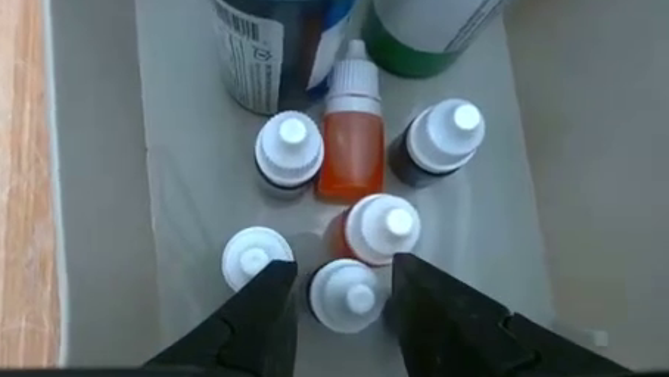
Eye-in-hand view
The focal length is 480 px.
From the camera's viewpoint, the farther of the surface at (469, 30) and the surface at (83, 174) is the surface at (469, 30).
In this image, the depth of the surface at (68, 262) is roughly 9 cm.
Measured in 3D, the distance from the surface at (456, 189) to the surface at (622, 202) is 5 cm.
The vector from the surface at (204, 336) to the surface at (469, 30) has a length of 10 cm.
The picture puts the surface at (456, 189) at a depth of 16 cm.
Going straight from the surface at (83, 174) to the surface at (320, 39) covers 6 cm.
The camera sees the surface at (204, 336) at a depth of 7 cm.
